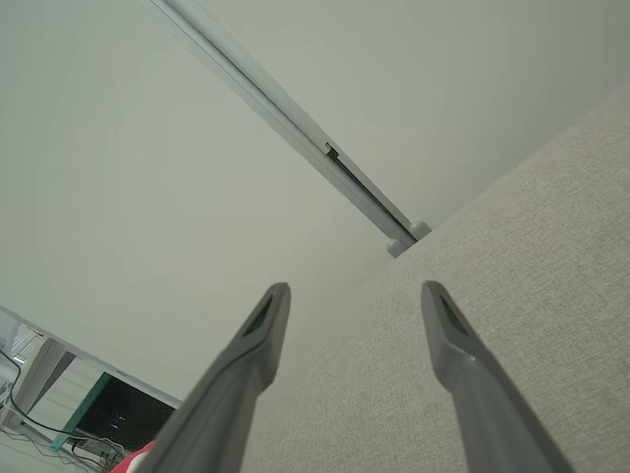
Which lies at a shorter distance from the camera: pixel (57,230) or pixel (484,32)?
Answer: Pixel (484,32) is the nearer one.
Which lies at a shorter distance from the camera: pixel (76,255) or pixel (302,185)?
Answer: Pixel (302,185) is the nearer one.
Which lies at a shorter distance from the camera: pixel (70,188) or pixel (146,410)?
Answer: Pixel (70,188) is the nearer one.
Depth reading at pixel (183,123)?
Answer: Close to 68.0 cm.
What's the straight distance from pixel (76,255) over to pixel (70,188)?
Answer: ~19.1 cm
